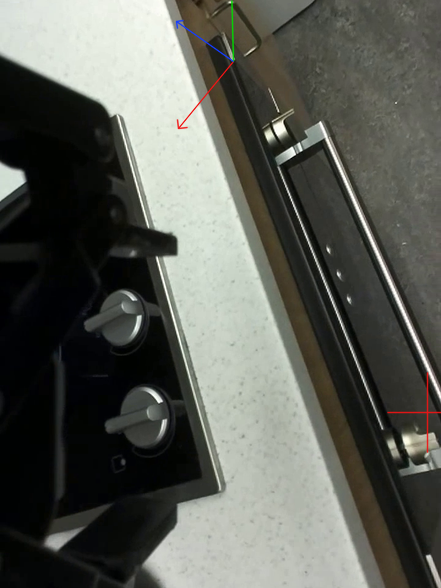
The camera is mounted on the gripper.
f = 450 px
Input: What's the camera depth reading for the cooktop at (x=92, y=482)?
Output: 34.4 centimetres
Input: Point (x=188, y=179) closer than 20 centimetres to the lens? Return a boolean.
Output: false
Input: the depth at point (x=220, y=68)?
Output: 50.7 centimetres
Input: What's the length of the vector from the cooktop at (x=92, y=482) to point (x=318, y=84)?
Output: 125.8 centimetres
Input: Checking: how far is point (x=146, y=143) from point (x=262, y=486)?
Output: 26.8 centimetres
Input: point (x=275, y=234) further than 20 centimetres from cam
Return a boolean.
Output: true
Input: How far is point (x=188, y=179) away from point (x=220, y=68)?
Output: 24.1 centimetres
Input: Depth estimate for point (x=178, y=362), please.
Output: 31.8 centimetres
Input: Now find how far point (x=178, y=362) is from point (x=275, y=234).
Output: 19.5 centimetres
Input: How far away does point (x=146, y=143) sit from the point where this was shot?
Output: 36.2 centimetres
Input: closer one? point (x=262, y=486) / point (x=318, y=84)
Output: point (x=262, y=486)
